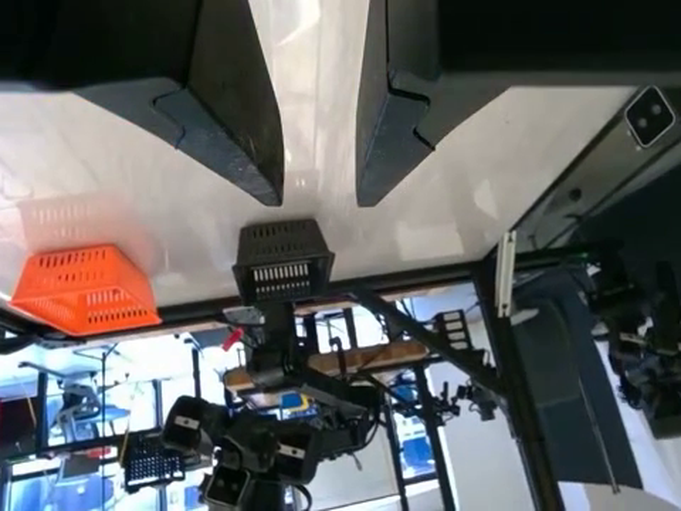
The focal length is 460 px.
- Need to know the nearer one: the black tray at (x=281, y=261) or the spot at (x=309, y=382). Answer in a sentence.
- The black tray at (x=281, y=261) is nearer the lens.
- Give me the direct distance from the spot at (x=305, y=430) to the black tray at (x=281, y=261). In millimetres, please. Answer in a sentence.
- It comes to 221 mm.
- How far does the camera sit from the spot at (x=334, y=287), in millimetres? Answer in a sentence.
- The depth is 842 mm.
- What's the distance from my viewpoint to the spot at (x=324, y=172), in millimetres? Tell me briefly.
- 502 mm, roughly.
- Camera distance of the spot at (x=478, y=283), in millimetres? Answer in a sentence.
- It's roughly 847 mm from the lens.
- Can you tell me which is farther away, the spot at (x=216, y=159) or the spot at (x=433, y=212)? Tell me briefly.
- Probably the spot at (x=433, y=212).
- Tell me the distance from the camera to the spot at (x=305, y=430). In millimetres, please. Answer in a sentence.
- The depth is 586 mm.
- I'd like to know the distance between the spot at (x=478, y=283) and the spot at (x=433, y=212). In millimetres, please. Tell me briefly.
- About 258 mm.
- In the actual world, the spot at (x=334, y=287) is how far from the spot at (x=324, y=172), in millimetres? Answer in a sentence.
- The distance is about 370 mm.
